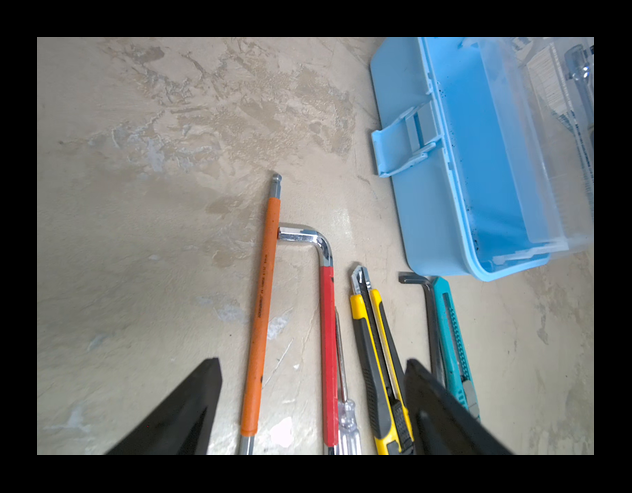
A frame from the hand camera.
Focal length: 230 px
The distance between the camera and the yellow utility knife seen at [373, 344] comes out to 205 mm.
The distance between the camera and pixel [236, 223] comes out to 182 mm.
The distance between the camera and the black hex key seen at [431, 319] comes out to 256 mm.
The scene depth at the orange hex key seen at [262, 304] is 172 mm.
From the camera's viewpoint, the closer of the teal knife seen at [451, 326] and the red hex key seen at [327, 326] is the red hex key.
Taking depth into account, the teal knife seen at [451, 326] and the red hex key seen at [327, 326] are 156 mm apart.
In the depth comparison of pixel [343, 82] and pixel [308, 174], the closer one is pixel [308, 174].
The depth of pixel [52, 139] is 139 mm.
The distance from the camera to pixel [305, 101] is 231 mm.
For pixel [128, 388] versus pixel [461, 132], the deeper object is pixel [461, 132].
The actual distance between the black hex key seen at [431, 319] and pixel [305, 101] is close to 250 mm.
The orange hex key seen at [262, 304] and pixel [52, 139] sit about 164 mm from each other.
